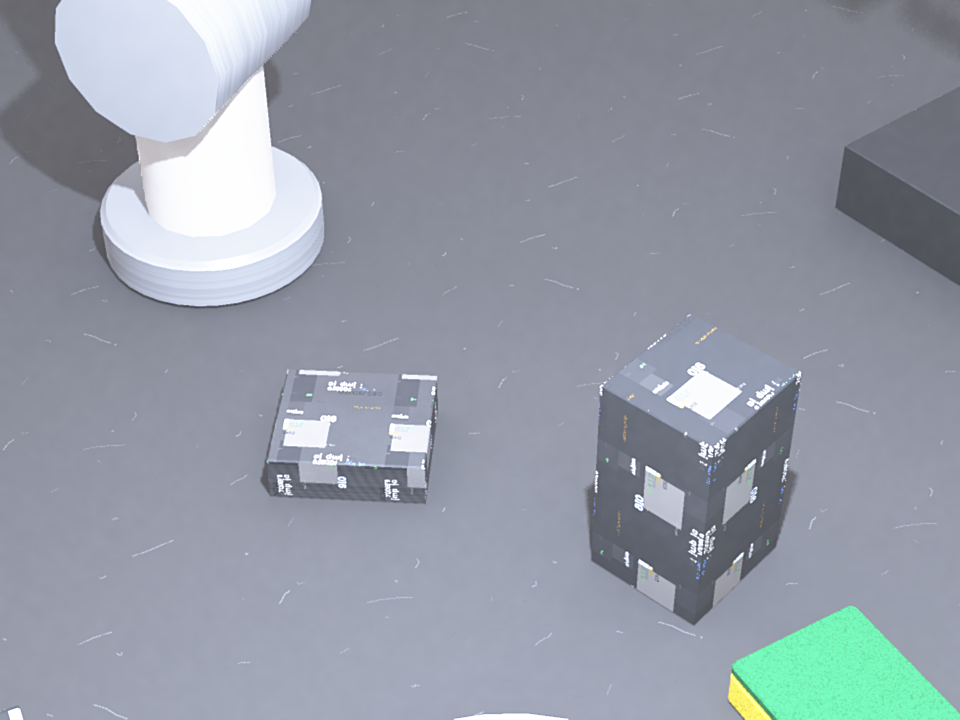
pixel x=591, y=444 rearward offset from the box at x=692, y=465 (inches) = 6.5
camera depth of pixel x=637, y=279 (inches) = 44.1
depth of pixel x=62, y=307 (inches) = 43.4
